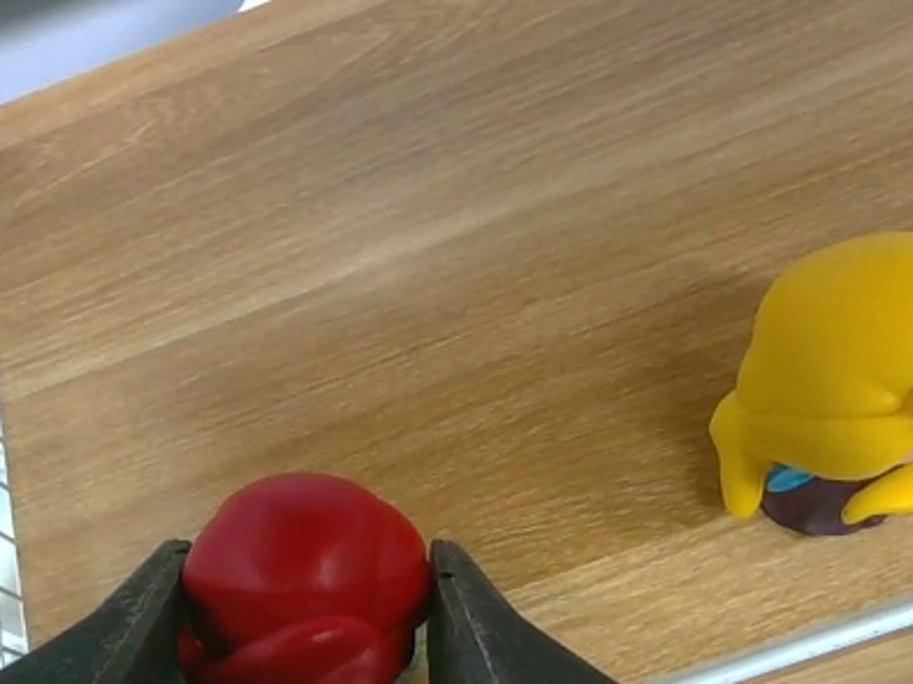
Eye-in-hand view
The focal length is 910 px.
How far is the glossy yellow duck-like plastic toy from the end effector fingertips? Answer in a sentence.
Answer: Distance from the claw tips to the glossy yellow duck-like plastic toy is estimated at 0.089 m.
